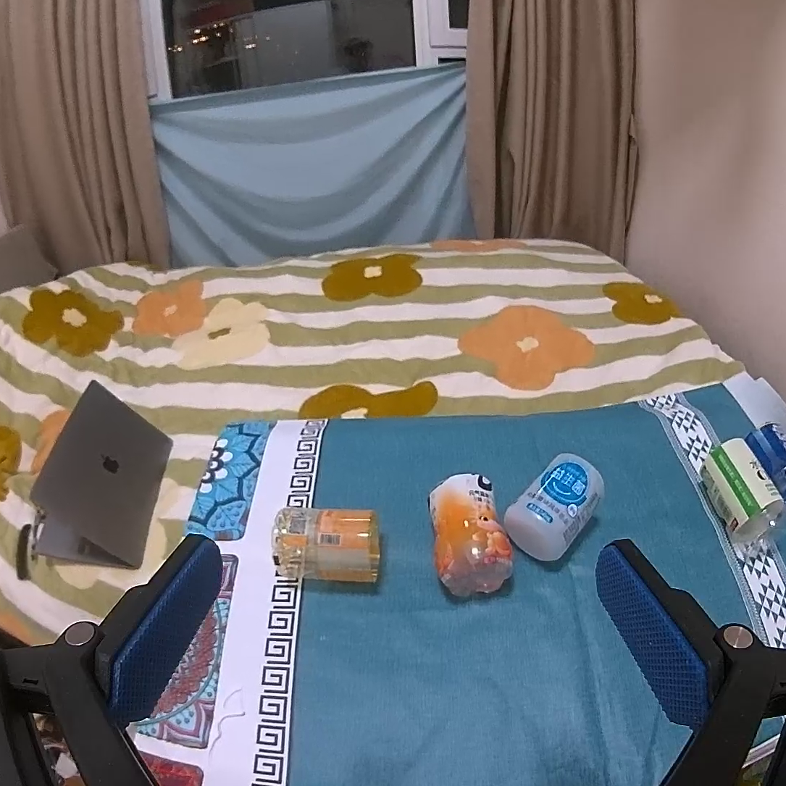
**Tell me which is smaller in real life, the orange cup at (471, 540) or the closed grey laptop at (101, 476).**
The orange cup

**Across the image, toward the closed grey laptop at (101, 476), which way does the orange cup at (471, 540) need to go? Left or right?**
Left

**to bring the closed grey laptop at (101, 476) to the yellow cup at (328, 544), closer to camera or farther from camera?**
Closer

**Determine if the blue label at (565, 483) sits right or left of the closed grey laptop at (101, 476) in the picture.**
Right

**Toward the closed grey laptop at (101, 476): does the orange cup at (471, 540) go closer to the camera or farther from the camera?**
Farther

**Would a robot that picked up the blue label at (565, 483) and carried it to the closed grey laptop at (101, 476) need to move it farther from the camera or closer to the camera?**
Farther

